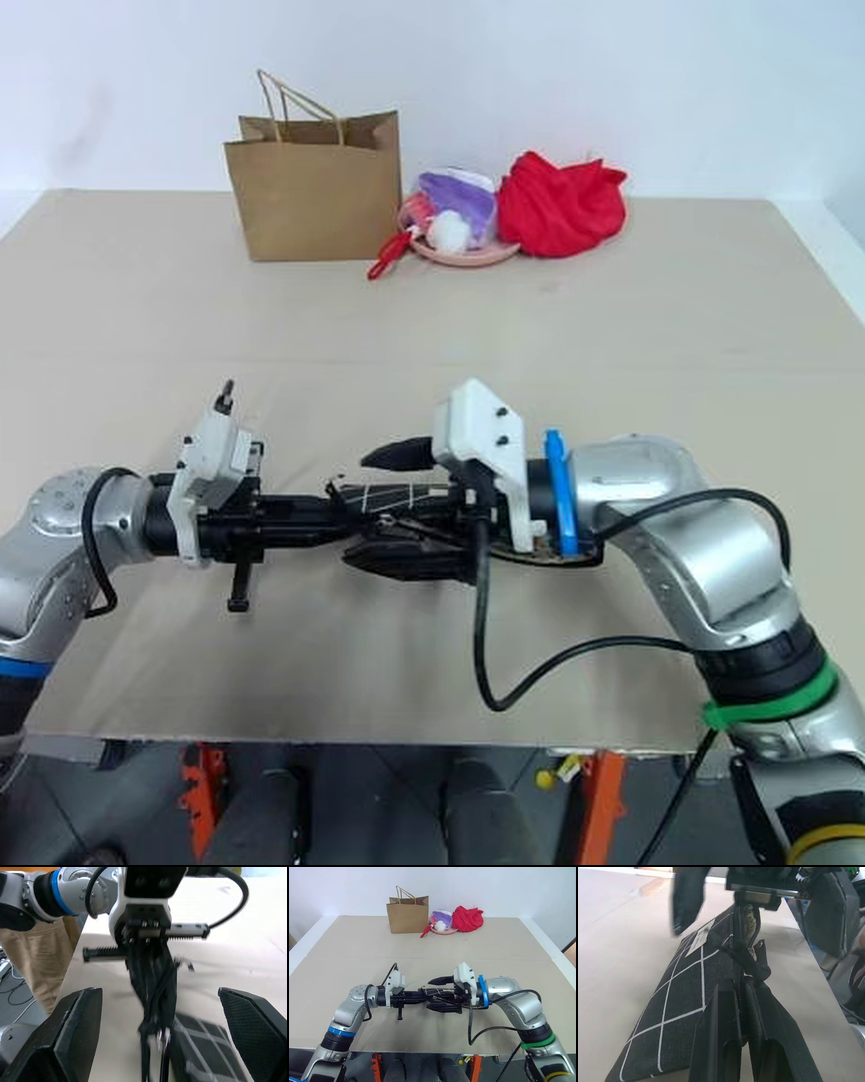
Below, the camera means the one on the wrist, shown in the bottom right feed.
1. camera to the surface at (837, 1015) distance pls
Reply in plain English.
Maybe 203 millimeters.
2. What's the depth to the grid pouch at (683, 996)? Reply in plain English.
Roughly 130 millimeters.
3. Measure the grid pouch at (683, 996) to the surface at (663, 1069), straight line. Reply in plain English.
~48 millimeters
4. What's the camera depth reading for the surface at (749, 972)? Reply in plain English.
90 millimeters or so.
